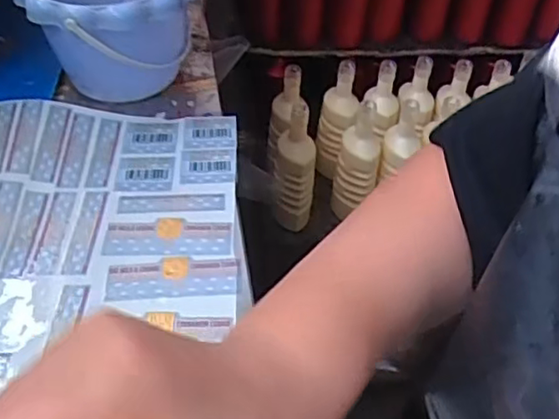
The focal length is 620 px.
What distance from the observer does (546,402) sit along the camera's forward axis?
21.4cm

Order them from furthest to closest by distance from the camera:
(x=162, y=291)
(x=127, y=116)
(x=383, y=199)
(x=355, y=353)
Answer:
1. (x=127, y=116)
2. (x=162, y=291)
3. (x=383, y=199)
4. (x=355, y=353)

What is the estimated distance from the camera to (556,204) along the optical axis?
0.23m

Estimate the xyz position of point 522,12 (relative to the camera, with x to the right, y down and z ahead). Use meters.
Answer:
(0.545, -0.442, 1.343)

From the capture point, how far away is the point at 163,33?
0.52 m

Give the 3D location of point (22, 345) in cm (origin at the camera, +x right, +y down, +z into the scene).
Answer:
(-16.2, 8.5, 40.0)

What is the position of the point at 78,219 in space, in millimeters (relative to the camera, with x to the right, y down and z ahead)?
(-155, 7, 482)

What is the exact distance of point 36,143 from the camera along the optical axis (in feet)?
1.69

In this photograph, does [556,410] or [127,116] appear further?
[127,116]

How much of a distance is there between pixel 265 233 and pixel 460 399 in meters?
0.97

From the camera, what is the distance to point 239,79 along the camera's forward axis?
1.32 m

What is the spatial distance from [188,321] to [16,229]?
160 mm

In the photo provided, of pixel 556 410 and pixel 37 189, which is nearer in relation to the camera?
pixel 556 410

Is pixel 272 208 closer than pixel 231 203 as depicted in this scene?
No

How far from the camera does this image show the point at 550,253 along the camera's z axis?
224 millimetres

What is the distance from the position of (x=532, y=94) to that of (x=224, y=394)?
0.19 m

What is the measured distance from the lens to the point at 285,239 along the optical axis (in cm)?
125.2

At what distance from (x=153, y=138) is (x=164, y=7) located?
0.12 m

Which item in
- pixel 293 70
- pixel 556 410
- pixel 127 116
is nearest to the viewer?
pixel 556 410

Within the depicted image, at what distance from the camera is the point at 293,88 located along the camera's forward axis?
1176 millimetres

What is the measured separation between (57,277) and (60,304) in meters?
0.03

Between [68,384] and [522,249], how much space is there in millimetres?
165

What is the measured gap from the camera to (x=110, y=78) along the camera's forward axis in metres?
0.56
